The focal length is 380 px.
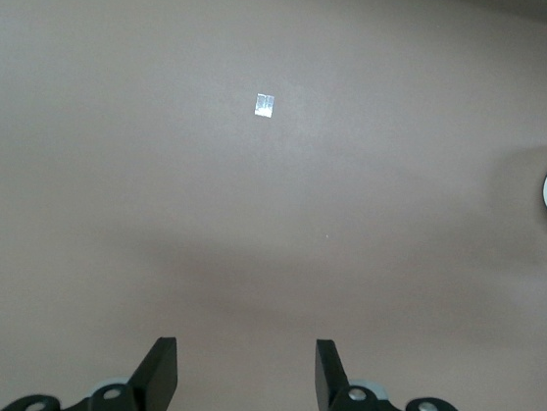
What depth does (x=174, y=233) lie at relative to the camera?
0.57 m

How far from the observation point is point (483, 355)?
0.60m

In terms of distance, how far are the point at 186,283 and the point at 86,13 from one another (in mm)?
411

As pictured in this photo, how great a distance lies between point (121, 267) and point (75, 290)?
3.26 inches

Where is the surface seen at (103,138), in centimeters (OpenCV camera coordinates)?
(-24.7, -9.7, 54.9)

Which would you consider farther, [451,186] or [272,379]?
[272,379]

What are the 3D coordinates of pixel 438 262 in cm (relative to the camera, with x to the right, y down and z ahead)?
(25.0, 8.6, 57.6)

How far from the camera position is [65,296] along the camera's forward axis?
0.58 meters

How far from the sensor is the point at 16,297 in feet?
1.91

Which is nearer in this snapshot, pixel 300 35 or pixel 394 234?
pixel 300 35

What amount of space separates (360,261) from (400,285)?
0.243ft

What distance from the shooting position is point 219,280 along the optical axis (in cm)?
57.8

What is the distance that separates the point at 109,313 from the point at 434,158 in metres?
0.55

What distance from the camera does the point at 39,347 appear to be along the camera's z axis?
0.59 meters

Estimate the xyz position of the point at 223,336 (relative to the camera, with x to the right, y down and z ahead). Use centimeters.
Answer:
(-7.8, 20.6, 59.0)

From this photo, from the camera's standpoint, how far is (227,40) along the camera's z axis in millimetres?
533

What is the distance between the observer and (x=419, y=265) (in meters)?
0.58

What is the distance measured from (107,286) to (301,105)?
40.1cm

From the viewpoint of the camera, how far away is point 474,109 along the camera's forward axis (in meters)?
0.54

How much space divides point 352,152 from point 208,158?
20.9 centimetres
